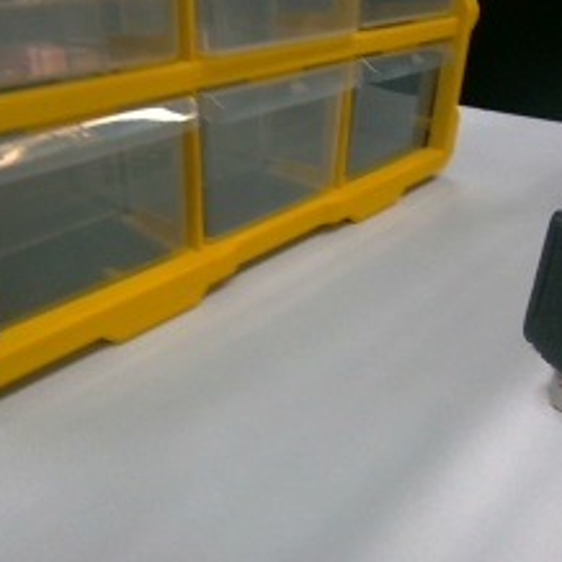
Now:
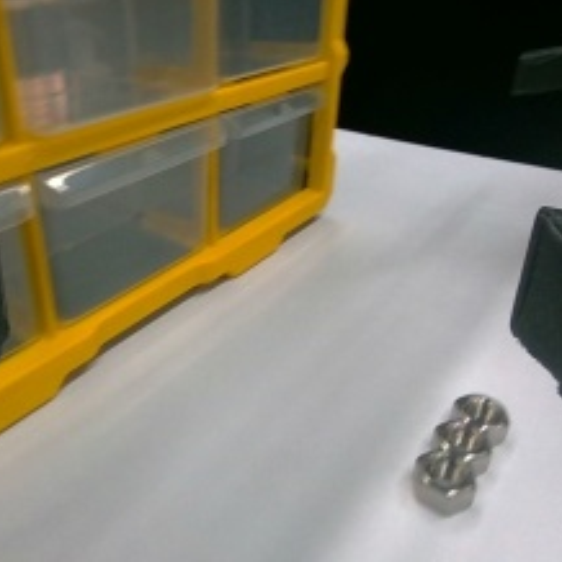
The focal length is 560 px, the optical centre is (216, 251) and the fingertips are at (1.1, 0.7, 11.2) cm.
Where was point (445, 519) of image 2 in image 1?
out of view
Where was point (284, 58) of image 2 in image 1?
[417, 11]
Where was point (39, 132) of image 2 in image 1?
[208, 52]
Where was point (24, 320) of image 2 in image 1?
[173, 232]
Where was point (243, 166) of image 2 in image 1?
[371, 116]
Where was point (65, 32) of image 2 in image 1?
out of view
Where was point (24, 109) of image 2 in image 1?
[195, 32]
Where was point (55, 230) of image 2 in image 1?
[210, 145]
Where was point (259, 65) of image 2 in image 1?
[394, 15]
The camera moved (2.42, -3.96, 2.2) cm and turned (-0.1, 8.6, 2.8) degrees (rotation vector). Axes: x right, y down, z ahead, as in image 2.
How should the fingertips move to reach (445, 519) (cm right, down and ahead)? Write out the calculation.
In image 1: out of view, so can't triangulate
Depth: about 20.4 cm
Right of the camera = (x - centre x) * depth / focal length = (445 - 216) * 20.4 / 560 = 8.3 cm
Down from the camera = (y - centre y) * depth / focal length = (519 - 251) * 20.4 / 560 = 9.8 cm
From the fingertips = (right, down, depth) - fingertips = (8.3, 9.8, 20.4) - (1.1, 0.7, 11.2) = (7.2, 9.1, 9.2) cm
Would the fingertips close on that exact spot? no
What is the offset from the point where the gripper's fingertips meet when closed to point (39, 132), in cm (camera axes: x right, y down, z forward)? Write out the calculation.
In image 1: (208, 52)
Lens distortion: small
Corrected for the turn = (208, 52) rotated by (0.1, -8.6, -2.8) degrees = (113, 51)
Disparity in y = 51 - 132 = -81 px
Pixels from centre = 51 - 251 = -200 px
Depth = (focal length * move down - pixels from centre * move ahead) / disparity = (560 * (-3.96) - (-200) * 2.2) / (-81) = (-2217.6 - (-440)) / (-81) = -1777.6 / (-81) = 21.9 cm
Right of the camera = (x - centre x) * depth / focal length = (39 - 216) * 21.9 / 560 = -6.9 cm
Down from the camera = (y - centre y) * depth / focal length = (132 - 251) * 21.9 / 560 = -4.7 cm
From the fingertips = (right, down, depth) - fingertips = (-6.9, -4.7, 21.9) - (1.1, 0.7, 11.2) = (-8.0, -5.4, 10.7) cm
Would the fingertips close on that exact spot? no
